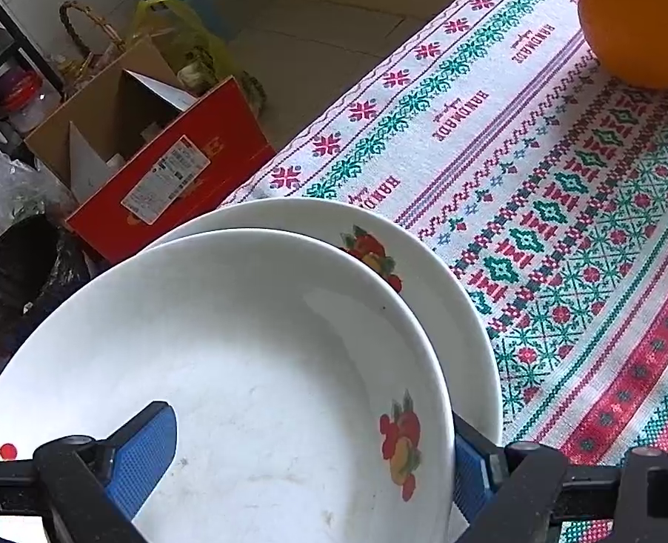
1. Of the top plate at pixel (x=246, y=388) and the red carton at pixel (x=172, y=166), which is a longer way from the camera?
red carton
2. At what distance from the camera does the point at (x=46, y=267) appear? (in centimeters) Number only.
91.2
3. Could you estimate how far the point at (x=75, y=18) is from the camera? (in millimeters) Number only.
1347
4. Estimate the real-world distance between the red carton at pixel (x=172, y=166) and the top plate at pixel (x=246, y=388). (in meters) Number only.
0.639
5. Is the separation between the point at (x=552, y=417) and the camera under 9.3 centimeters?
No.
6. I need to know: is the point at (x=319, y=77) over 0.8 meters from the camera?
Yes.
